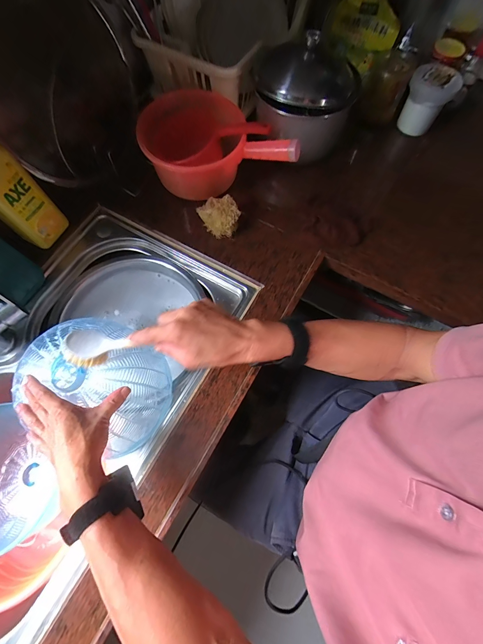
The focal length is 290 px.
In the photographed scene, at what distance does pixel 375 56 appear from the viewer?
63.7 cm

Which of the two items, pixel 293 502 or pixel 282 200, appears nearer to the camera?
pixel 293 502

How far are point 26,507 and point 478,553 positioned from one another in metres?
0.69

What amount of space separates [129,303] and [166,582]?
1.624ft

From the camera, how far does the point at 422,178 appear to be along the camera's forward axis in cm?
80.3

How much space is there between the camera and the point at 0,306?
0.50 metres

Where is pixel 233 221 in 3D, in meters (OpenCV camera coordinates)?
(-0.016, -0.204, 0.592)

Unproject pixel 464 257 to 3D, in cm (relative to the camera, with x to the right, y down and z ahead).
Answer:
(46.0, -13.3, 60.1)

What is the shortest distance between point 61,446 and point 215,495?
38.0 centimetres

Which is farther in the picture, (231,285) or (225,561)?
(225,561)

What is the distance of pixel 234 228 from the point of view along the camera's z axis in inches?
24.08

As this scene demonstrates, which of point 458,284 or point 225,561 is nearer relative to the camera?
point 458,284

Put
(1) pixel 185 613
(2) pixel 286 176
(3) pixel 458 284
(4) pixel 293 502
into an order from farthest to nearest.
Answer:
(2) pixel 286 176 > (3) pixel 458 284 > (4) pixel 293 502 > (1) pixel 185 613

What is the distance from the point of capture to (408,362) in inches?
14.75

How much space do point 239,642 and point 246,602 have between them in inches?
34.79

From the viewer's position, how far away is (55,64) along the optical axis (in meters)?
0.51

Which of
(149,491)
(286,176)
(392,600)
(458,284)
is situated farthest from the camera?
(286,176)

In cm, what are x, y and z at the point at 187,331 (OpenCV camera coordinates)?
(-6.3, 1.1, 34.3)

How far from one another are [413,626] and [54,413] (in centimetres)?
41.6

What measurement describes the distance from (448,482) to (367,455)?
122 mm

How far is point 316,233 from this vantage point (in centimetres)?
59.4

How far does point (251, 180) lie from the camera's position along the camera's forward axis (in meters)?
0.77

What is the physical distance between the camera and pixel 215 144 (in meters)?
0.61
